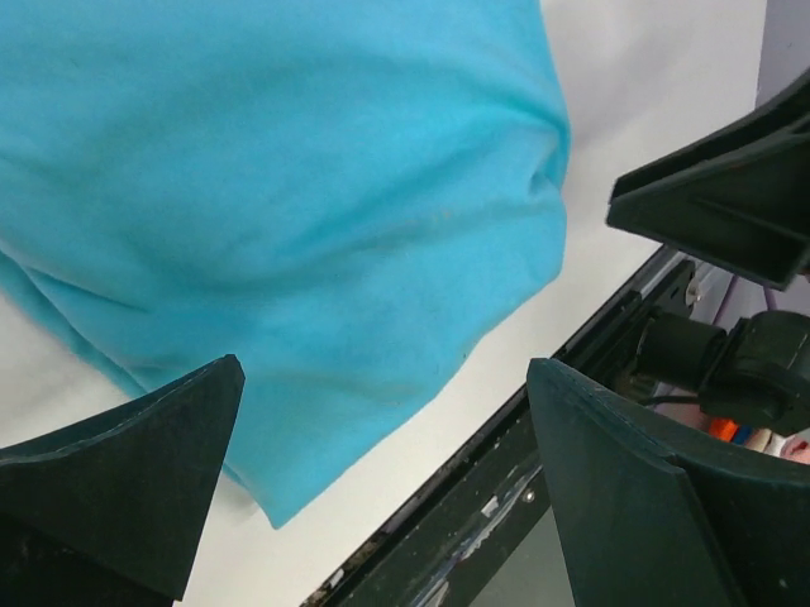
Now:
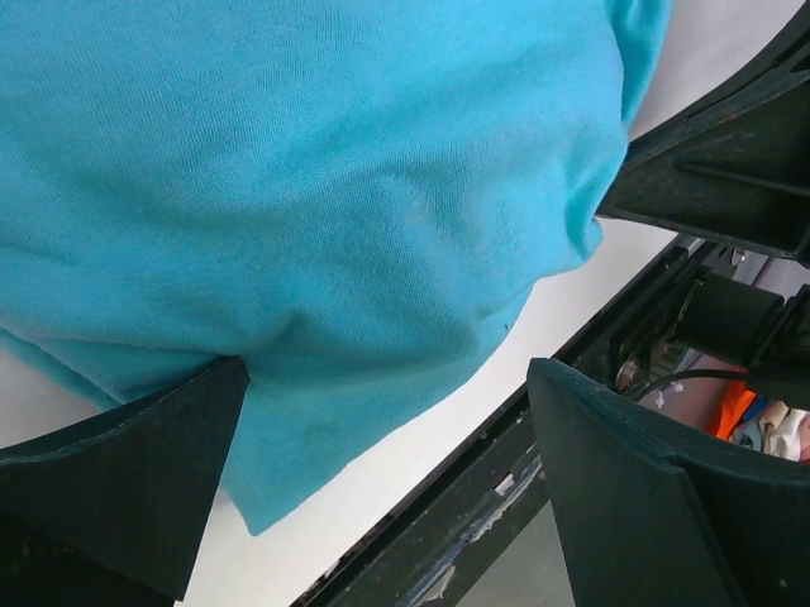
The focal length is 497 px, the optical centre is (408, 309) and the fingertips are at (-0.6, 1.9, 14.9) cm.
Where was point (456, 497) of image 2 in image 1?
[444, 515]
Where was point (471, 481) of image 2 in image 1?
[457, 500]
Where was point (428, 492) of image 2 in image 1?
[418, 511]
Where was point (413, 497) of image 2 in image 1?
[404, 515]
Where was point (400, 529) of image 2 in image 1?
[395, 542]
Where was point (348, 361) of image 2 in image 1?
[338, 380]
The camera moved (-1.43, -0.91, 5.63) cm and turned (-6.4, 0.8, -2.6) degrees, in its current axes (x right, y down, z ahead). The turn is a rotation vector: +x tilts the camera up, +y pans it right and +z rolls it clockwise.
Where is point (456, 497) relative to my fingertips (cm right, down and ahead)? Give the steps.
Same point in image 1: (444, 515)
Lens distortion: small
With the camera's turn undone = (444, 515) rotated by (6.4, -0.8, 2.6) degrees = (428, 454)
Parallax in y = 454 - 497 = -43 px
Pixels from centre = 454 - 309 = 145 px
Depth = (focal length · move down - pixels from centre · move ahead) / parallax = (497 · (-0.91) - 145 · 5.63) / (-43) = (-452.27 - 816.35) / (-43) = -1268.62 / (-43) = 29.5 cm
Right of the camera = (x - centre x) · depth / focal length = (456 - 408) · 29.5 / 497 = 2.8 cm
Down from the camera = (y - centre y) · depth / focal length = (497 - 309) · 29.5 / 497 = 11.2 cm
From the fingertips = (right, down, depth) - fingertips = (2.8, 11.2, 29.5) - (-0.6, 1.9, 14.9) = (3.4, 9.3, 14.6) cm
Is that point where the fingertips would close? no
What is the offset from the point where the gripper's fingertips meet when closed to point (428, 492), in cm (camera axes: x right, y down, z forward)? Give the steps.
Same point in image 1: (418, 511)
Lens distortion: small
With the camera's turn undone = (418, 511) rotated by (6.4, -0.8, 2.6) degrees = (403, 449)
Parallax in y = 449 - 492 = -43 px
Pixels from centre = 449 - 309 = 140 px
Depth = (focal length · move down - pixels from centre · move ahead) / parallax = (497 · (-0.91) - 140 · 5.63) / (-43) = (-452.27 - 788.2) / (-43) = -1240.47 / (-43) = 28.8 cm
Right of the camera = (x - centre x) · depth / focal length = (428 - 408) · 28.8 / 497 = 1.2 cm
Down from the camera = (y - centre y) · depth / focal length = (492 - 309) · 28.8 / 497 = 10.6 cm
From the fingertips = (right, down, depth) - fingertips = (1.2, 10.6, 28.8) - (-0.6, 1.9, 14.9) = (1.8, 8.7, 13.9) cm
Is that point where the fingertips would close? no
